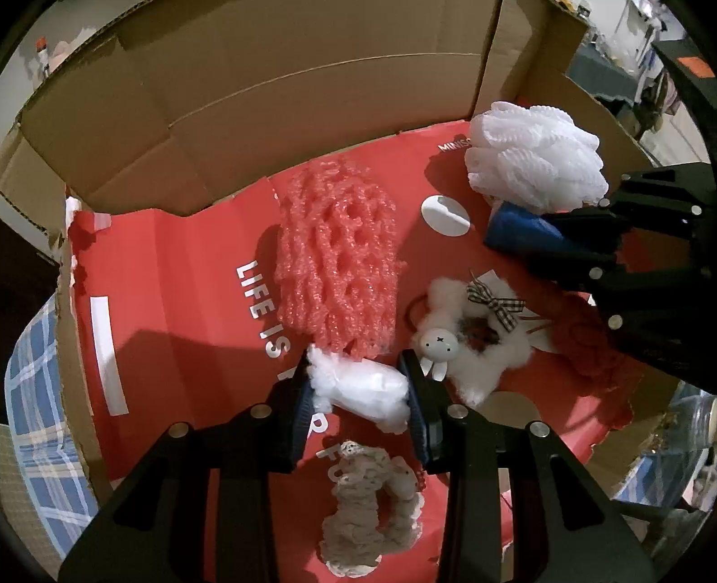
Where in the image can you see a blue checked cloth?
(39,406)

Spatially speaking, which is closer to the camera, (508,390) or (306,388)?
(306,388)

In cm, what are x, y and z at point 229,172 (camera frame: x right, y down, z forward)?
(-7.7, -7.1, 14.4)

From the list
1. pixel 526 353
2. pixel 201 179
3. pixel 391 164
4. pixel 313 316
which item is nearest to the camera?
pixel 313 316

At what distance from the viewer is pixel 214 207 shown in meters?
0.16

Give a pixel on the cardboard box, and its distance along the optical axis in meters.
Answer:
(188,270), 0.136 meters

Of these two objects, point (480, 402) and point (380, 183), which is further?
point (380, 183)

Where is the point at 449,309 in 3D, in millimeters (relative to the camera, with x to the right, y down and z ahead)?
(40, 8, 118)

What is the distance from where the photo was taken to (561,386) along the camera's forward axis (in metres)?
0.12

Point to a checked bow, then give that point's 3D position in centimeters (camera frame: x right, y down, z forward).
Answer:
[497, 303], at (6.4, 0.6, 11.9)

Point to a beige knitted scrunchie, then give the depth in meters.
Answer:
(368, 505), 0.077 meters

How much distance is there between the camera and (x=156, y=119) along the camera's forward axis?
8.7 centimetres

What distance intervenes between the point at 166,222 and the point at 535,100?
30.6 centimetres

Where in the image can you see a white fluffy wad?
(359, 390)

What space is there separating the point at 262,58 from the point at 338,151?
88 mm

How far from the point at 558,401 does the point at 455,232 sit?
11.5cm

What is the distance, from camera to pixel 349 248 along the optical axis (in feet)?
0.29

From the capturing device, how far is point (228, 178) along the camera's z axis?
148 mm

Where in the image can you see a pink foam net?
(337,261)

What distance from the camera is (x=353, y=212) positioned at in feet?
0.30

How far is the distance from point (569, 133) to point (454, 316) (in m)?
0.12

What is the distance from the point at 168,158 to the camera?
0.11 m

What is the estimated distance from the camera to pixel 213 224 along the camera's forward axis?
0.497ft
